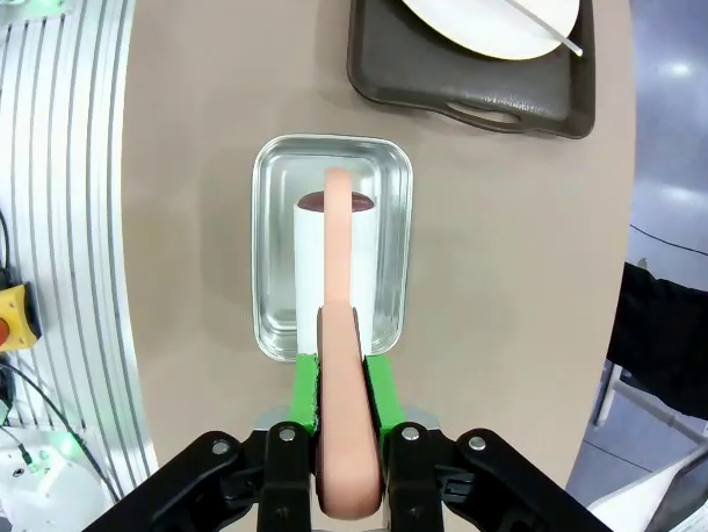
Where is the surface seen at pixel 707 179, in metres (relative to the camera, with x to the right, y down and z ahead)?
(1.866, -0.472, 1.625)

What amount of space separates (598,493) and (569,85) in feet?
7.651

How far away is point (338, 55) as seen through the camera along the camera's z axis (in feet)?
1.159

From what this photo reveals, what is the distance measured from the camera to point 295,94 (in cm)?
35.3

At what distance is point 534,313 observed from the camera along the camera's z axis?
0.465 meters

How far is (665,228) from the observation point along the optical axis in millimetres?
1586

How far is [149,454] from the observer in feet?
1.761

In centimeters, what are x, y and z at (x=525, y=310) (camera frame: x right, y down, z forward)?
(19.9, 5.1, 46.1)

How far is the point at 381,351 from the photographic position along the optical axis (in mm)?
365

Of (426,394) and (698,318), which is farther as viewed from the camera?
(698,318)

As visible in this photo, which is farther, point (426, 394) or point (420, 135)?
point (426, 394)

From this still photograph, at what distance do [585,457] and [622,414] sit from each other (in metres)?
0.288

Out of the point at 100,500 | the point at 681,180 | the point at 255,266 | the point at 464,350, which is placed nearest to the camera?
the point at 255,266

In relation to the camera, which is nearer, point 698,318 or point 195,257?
point 195,257

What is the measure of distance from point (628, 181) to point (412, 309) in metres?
0.345

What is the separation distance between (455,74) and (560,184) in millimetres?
176

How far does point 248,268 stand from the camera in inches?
14.74

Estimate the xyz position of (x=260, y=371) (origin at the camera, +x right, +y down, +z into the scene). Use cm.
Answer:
(-9.2, 10.3, 39.7)

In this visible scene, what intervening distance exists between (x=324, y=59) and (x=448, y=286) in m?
0.255

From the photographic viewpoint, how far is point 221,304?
375 millimetres

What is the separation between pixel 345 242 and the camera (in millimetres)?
181

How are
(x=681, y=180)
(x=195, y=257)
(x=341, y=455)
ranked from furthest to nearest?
1. (x=681, y=180)
2. (x=195, y=257)
3. (x=341, y=455)

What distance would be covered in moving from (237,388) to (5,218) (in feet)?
1.293
